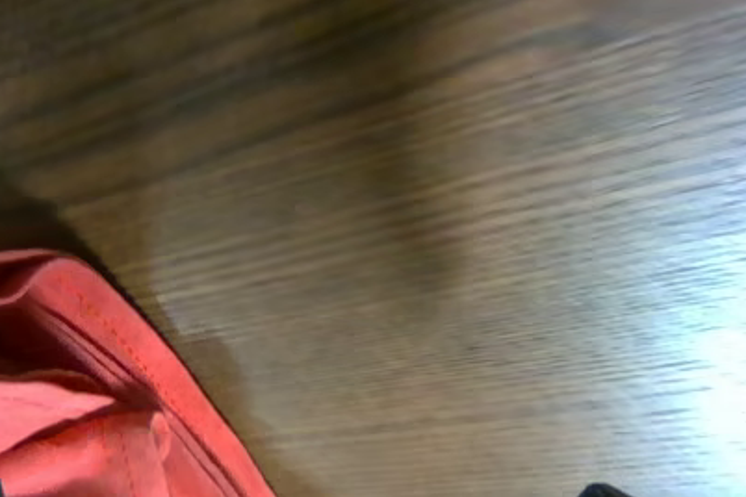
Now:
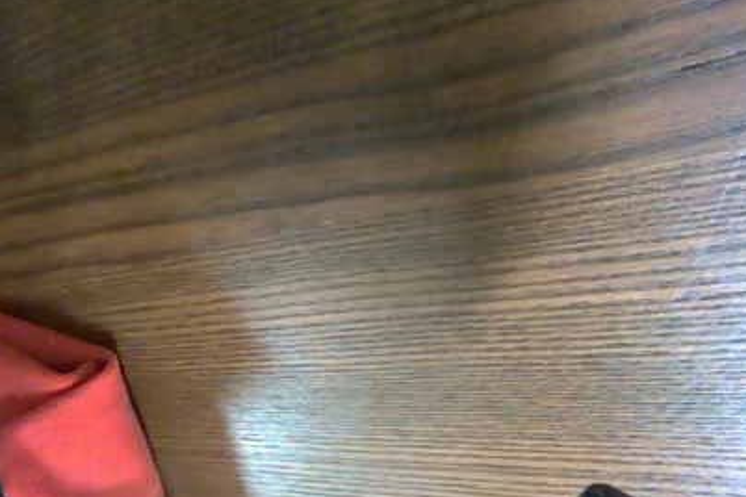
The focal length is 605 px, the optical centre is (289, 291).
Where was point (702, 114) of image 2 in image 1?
[206, 138]
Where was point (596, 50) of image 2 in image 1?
[121, 91]
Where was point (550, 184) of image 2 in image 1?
[123, 201]
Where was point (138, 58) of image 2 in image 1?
out of view
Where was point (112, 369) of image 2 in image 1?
moved
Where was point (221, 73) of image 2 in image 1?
out of view
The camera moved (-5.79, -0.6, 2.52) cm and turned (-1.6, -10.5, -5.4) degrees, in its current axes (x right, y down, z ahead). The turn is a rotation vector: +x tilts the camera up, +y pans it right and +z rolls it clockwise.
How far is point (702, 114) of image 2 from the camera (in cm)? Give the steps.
Same point in image 1: (206, 138)
Lens distortion: small
Corrected for the turn = (206, 138) rotated by (1.6, 10.5, 5.4) degrees = (333, 119)
Disparity in x = 333 - 702 = -369 px
Pixels from centre = 333 - 289 = 44 px
Depth = (focal length * move right - pixels from centre * move ahead) / disparity = (605 * (-5.79) - 44 * 2.52) / (-369) = (-3502.95 - 110.88) / (-369) = -3613.83 / (-369) = 9.8 cm
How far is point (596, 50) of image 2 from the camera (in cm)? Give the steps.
Same point in image 1: (121, 91)
Lens distortion: small
Corrected for the turn = (121, 91) rotated by (1.6, 10.5, 5.4) degrees = (254, 69)
Disparity in x = 254 - 596 = -342 px
Pixels from centre = 254 - 289 = -35 px
Depth = (focal length * move right - pixels from centre * move ahead) / disparity = (605 * (-5.79) - (-35) * 2.52) / (-342) = (-3502.95 - (-88.2)) / (-342) = -3414.75 / (-342) = 10.0 cm
